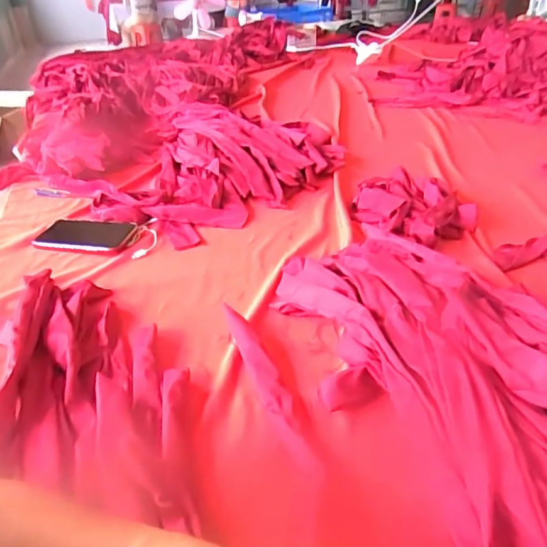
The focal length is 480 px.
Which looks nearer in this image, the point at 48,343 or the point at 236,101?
the point at 48,343

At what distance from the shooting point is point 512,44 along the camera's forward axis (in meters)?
1.636

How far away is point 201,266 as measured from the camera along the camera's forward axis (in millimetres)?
692

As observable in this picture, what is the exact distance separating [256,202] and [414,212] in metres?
0.287

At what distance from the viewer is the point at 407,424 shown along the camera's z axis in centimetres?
41.6

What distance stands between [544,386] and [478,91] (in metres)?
1.342

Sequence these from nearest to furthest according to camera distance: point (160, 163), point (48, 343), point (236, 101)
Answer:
point (48, 343) → point (160, 163) → point (236, 101)

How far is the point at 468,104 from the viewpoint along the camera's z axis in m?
1.488

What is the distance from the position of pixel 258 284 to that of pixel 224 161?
396 mm

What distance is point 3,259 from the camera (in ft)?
2.330

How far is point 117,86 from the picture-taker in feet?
5.240

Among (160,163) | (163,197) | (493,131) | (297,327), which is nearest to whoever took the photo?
(297,327)

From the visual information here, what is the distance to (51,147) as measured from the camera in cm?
102.4

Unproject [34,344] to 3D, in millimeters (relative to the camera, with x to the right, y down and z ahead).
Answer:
(-251, 74, 500)

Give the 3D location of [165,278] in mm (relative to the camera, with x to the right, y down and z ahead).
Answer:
(-151, 8, 669)

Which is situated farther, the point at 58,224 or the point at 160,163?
the point at 160,163

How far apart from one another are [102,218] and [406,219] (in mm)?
490

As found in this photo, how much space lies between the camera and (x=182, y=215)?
0.810m

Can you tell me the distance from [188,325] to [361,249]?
0.801 feet

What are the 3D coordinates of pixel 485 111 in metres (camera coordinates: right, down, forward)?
(0.641, -0.489, 1.438)

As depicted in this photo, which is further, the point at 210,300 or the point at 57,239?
the point at 57,239

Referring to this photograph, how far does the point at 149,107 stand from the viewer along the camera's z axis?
1.433m

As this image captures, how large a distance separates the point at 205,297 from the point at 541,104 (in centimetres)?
121.4
